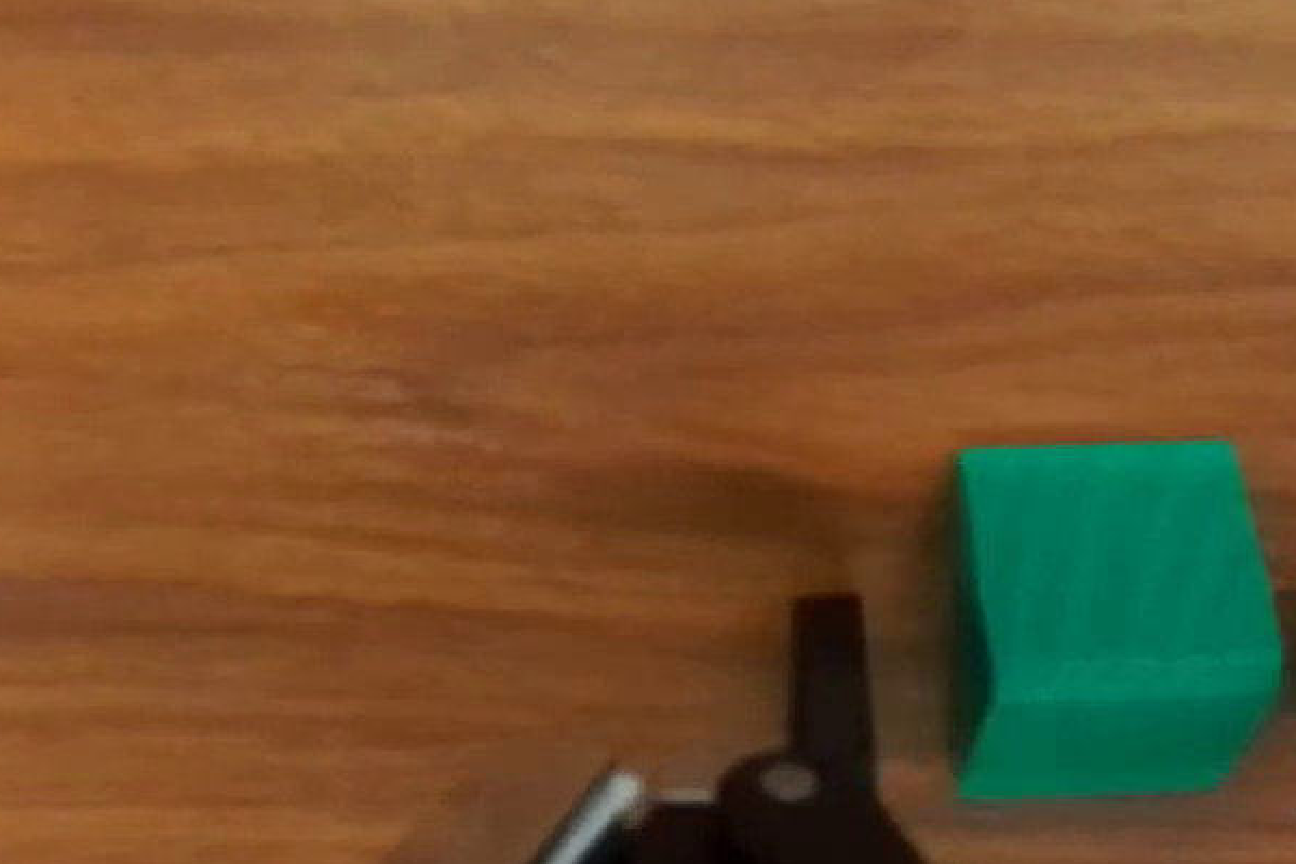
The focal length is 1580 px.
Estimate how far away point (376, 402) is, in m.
0.17
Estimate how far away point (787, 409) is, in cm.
17.3
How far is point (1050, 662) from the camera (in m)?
0.15
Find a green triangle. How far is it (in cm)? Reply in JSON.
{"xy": [1119, 601], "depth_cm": 15.9}
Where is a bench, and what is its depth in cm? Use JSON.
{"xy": [331, 279], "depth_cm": 16.9}
